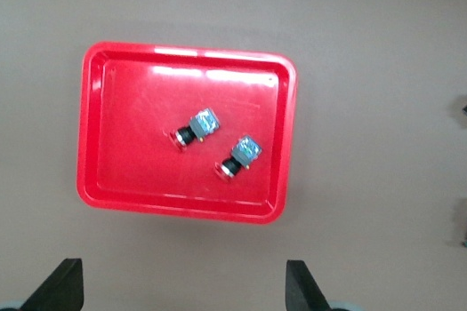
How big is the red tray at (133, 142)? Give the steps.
Actual size ≈ 33.3 cm
Opposite edges: (79, 125), (292, 140)
Size in the image = sqrt((292 - 79)^2 + (140 - 125)^2) = 214 px
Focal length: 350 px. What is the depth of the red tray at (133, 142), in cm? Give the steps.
Depth = focal length * actual size / size in the image = 350 * 33.3 / 214 = 54.5 cm
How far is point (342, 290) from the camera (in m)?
0.567
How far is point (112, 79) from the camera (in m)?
0.560
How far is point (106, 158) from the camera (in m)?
0.571
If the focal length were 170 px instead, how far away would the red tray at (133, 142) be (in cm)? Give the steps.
Depth = focal length * actual size / size in the image = 170 * 33.3 / 214 = 26.5 cm
